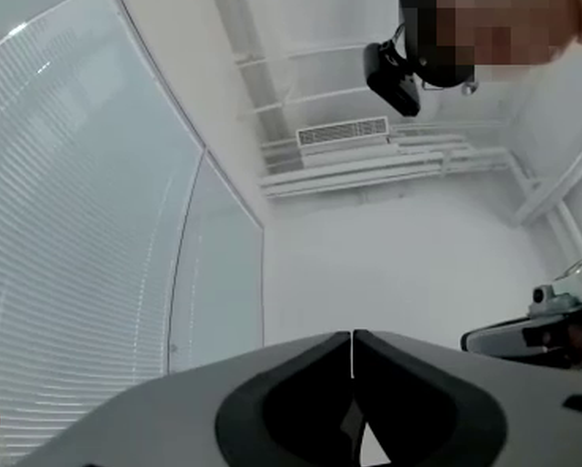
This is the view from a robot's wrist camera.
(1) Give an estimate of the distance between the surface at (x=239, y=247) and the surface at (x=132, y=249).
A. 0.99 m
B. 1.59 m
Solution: A
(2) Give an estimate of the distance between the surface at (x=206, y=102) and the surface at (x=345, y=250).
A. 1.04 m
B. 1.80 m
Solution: B
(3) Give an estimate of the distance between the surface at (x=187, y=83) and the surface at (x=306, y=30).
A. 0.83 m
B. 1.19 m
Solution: B
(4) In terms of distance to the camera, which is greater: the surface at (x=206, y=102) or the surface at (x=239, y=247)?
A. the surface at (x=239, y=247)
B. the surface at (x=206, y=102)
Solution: A
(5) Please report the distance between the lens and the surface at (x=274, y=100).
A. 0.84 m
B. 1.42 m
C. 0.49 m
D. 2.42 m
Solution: D
